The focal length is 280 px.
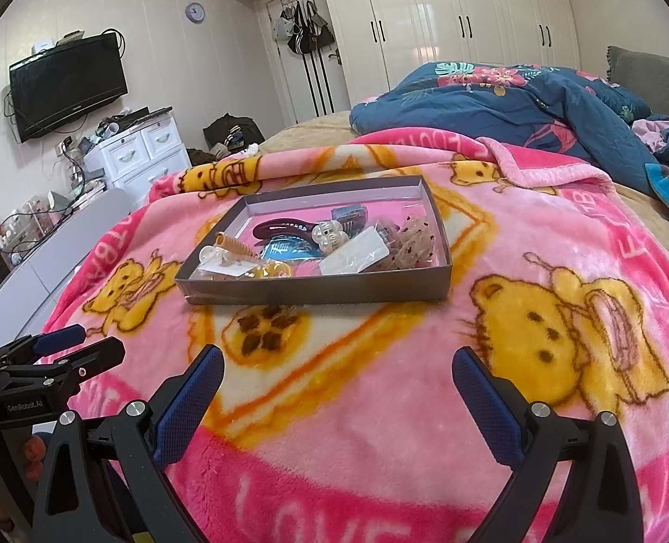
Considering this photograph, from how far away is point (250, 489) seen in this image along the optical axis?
0.144 meters

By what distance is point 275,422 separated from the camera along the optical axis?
0.184 metres

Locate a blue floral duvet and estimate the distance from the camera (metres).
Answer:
(525, 102), 0.431 metres

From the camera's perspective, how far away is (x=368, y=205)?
429mm

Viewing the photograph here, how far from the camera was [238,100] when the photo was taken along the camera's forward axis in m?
2.331

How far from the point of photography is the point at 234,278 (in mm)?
280

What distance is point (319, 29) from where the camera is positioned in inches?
89.19

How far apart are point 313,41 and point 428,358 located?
134.58 inches

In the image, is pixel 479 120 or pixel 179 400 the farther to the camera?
pixel 479 120

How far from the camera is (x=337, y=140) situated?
91.1 centimetres

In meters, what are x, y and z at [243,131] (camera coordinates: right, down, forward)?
(-0.753, -1.151, 2.045)

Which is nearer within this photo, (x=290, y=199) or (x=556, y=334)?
(x=556, y=334)

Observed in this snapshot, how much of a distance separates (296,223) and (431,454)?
30.0 centimetres

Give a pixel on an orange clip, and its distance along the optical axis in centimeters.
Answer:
(235, 247), 31.6 centimeters

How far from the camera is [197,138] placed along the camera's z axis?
6.365 ft

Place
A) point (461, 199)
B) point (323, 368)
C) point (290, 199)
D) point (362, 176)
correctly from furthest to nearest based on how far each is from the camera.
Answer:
1. point (362, 176)
2. point (290, 199)
3. point (461, 199)
4. point (323, 368)

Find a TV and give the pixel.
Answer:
(68, 88)

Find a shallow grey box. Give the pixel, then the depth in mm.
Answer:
(313, 288), 264 mm

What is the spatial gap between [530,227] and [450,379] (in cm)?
24.3

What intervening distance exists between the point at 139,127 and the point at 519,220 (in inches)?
66.04

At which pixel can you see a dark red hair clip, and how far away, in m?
(278, 228), 0.377 m

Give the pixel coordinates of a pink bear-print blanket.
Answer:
[387, 429]

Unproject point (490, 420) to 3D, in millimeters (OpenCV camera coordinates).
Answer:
(50, 48, 71)
